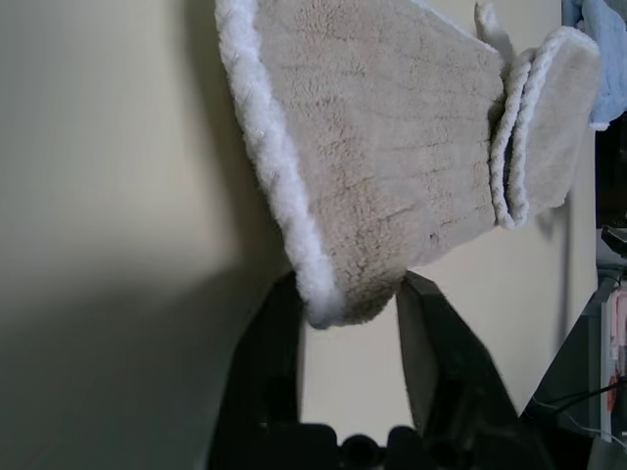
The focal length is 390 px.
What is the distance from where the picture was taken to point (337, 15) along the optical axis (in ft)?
0.370

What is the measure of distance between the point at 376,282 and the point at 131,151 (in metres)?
0.077

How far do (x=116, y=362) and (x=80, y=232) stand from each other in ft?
0.116

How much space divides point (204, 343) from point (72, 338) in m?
0.037

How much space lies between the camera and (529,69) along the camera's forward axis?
22.2 cm

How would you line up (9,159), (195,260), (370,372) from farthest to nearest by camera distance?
(370,372), (195,260), (9,159)

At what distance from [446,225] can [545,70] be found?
0.138 m

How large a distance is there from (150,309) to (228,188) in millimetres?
44

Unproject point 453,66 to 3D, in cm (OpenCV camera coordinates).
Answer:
(6.1, -7.6, 16.7)

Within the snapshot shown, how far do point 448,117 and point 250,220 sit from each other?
0.099 meters

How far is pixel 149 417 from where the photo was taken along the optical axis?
0.353 ft

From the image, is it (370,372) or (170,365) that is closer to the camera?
(170,365)

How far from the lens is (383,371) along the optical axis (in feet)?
0.594

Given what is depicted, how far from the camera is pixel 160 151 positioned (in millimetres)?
108

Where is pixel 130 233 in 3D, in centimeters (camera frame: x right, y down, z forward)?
(-4.9, -0.1, 10.3)

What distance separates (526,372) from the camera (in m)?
0.373

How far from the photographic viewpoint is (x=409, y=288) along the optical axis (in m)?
0.105

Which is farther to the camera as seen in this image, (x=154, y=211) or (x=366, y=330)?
(x=366, y=330)

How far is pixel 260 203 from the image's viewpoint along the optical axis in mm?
135

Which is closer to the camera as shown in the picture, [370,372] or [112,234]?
[112,234]

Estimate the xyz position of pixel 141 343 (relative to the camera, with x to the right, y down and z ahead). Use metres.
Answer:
(-0.047, 0.029, 0.106)

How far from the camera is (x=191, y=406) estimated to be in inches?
4.59

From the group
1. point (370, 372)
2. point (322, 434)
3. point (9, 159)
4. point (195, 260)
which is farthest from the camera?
point (370, 372)
